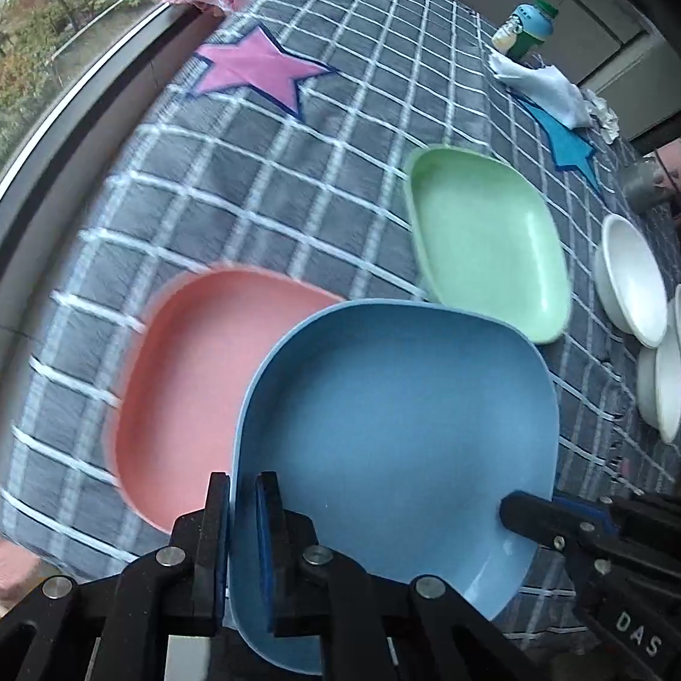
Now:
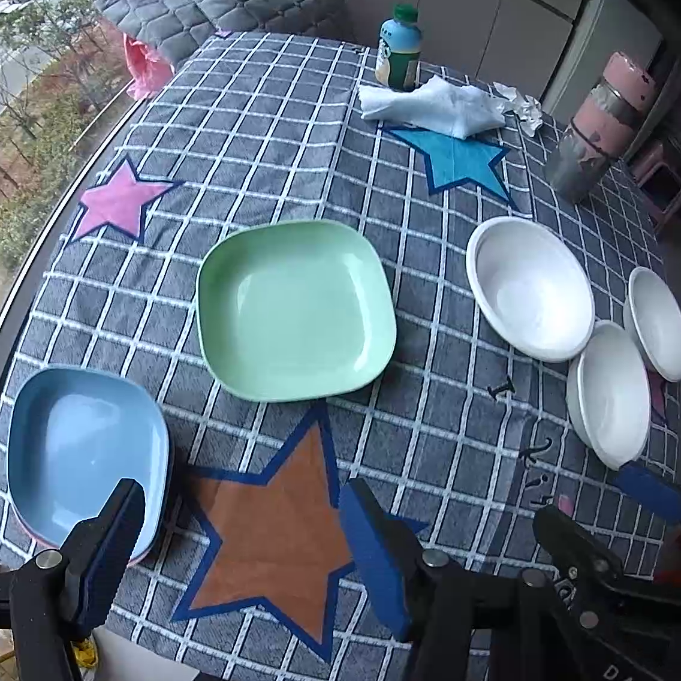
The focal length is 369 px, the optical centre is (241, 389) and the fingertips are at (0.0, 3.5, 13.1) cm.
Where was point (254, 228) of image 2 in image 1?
[437, 147]
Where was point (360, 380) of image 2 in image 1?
[548, 332]
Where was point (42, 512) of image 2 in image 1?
[155, 484]
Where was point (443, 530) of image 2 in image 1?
[568, 480]
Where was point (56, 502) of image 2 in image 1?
[175, 465]
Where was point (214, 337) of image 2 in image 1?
[427, 250]
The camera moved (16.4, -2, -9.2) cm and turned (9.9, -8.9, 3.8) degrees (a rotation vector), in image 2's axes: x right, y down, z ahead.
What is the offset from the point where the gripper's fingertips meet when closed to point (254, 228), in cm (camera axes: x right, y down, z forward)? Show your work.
In image 1: (437, 147)
Lens distortion: too large to triangulate
Depth by eye ≈ 29.4 cm
Right of the camera ≈ 1.1 cm
Down from the camera ≈ -13.8 cm
From the fingertips = (right, down, depth) − fingertips = (1.1, -13.8, 29.4) − (0.0, 3.5, 13.1) = (1.1, -17.3, 16.3) cm
Would the fingertips close on that exact spot? no
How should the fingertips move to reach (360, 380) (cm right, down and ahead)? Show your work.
In image 1: (548, 332)
Lens distortion: too large to triangulate
Depth by eye ≈ 26.2 cm
Right of the camera ≈ 8.8 cm
Down from the camera ≈ -0.7 cm
From the fingertips = (right, down, depth) − fingertips = (8.8, -0.7, 26.2) − (0.0, 3.5, 13.1) = (8.8, -4.2, 13.1) cm
Would the fingertips close on that exact spot? no
